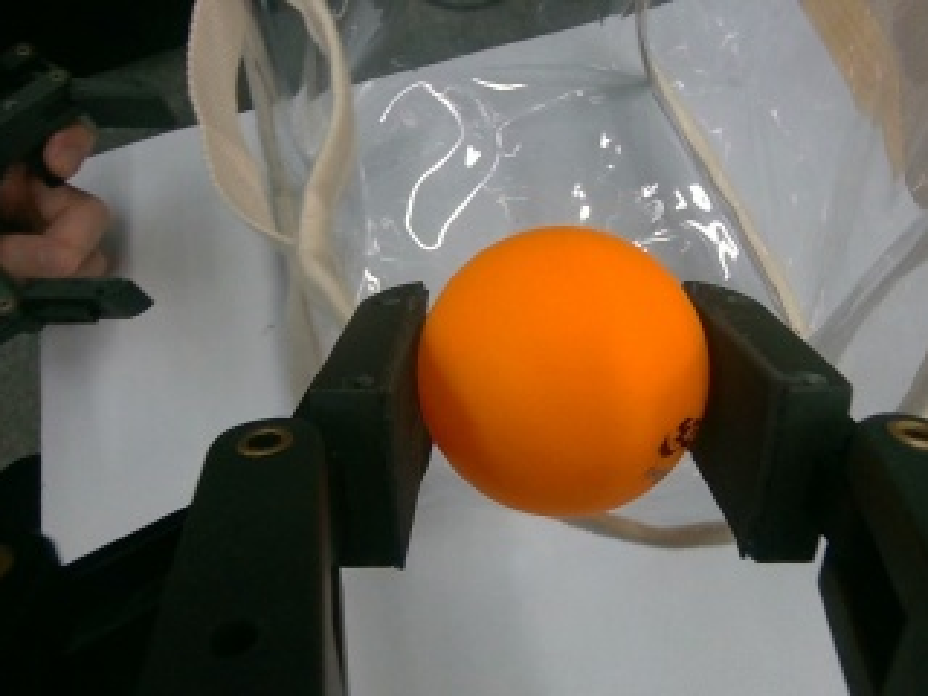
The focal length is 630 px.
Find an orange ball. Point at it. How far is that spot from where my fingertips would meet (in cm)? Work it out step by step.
Where the fingertips would meet: at (559, 384), depth ~ 11.2 cm
Orange ball: at (564, 346), depth ~ 8.4 cm
Ahead = object depth - fingertip depth = 8.4 - 11.2 = -2.8 cm
Right of the fingertips ~ -0.2 cm
Down from the fingertips ~ -0.7 cm
Total distance = sqrt(ahead**2 + right**2 + down**2) = sqrt((-2.8)**2 + (-0.2)**2 + (-0.7)**2) = 2.9 cm
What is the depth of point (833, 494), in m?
0.078
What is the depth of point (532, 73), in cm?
39.0
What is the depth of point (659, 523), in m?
0.298
